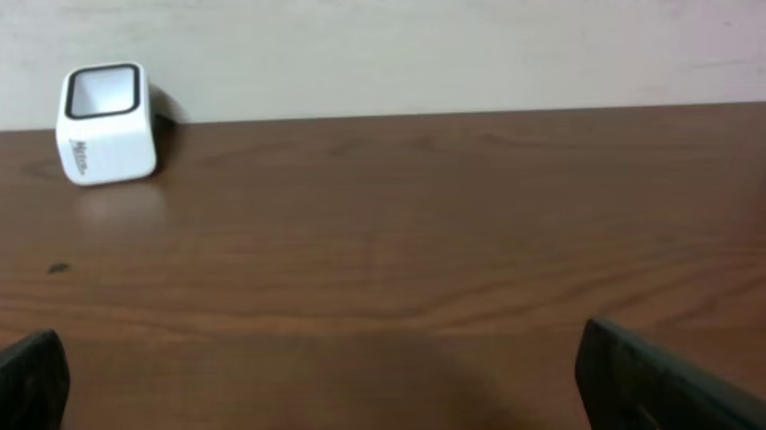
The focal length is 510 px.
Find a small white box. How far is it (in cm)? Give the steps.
Pixel: (103, 119)
Endpoints: (56, 129), (151, 117)
Size in pixels = sqrt((151 - 56)^2 + (129 - 117)^2) = 96 px
Physical size ≈ 8.6 cm
Distance from the camera = focal length * physical size / size in pixels = 510 * 8.6 / 96 = 45.7 cm
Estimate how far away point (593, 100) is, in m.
0.584
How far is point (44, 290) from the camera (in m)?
0.370
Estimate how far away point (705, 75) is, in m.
0.564
